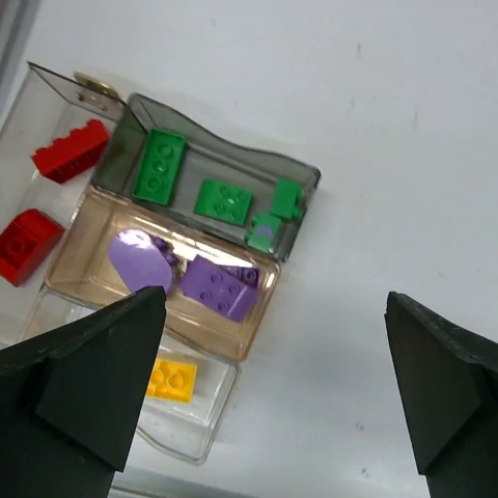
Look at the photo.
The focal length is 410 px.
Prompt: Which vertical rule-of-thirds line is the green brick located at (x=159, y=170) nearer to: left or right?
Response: left

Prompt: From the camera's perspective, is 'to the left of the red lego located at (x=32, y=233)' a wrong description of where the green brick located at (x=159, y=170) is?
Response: yes

